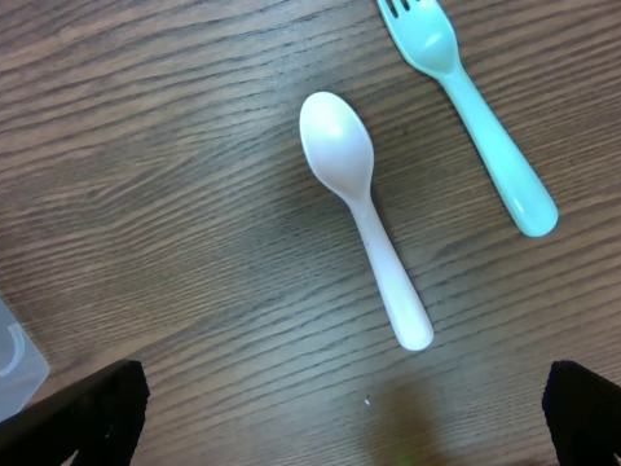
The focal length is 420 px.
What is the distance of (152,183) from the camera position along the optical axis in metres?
0.23

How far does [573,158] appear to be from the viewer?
21.2 cm

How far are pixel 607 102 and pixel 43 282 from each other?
0.32 metres

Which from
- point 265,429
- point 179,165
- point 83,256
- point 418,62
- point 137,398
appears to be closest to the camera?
point 137,398

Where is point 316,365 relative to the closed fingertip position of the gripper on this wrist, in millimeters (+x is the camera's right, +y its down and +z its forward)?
(-2, 49, 170)

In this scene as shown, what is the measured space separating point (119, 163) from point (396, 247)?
0.15 m

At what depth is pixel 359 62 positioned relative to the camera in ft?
0.66

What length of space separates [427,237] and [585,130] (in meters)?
0.10

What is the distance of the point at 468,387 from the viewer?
0.27 meters

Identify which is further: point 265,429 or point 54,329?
point 265,429

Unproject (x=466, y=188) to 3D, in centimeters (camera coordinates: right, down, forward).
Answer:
(8.4, -2.4, 22.1)

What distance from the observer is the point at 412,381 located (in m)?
0.27

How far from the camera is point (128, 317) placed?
0.845ft

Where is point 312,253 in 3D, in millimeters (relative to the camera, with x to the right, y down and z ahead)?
(2, 11, 238)

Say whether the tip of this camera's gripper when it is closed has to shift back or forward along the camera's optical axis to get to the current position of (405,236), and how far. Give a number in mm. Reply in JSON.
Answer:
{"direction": "forward", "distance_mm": 137}

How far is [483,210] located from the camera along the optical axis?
0.737ft

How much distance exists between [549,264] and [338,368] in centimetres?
14.2

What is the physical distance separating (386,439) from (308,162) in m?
0.20

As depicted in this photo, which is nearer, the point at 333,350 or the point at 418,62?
the point at 418,62

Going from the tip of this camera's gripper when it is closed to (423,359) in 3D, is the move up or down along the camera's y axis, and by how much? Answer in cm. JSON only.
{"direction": "down", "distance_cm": 4.5}

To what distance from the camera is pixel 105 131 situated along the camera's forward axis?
0.22 metres

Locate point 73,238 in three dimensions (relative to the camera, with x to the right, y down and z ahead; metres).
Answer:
(-0.131, 0.003, 0.241)

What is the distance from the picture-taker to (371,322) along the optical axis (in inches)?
9.93

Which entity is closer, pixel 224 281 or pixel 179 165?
pixel 179 165

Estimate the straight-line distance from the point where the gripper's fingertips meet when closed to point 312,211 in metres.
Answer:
0.14

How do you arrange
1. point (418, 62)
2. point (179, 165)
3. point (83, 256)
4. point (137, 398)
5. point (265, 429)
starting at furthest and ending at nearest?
1. point (265, 429)
2. point (83, 256)
3. point (179, 165)
4. point (418, 62)
5. point (137, 398)

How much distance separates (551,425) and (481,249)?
0.15m
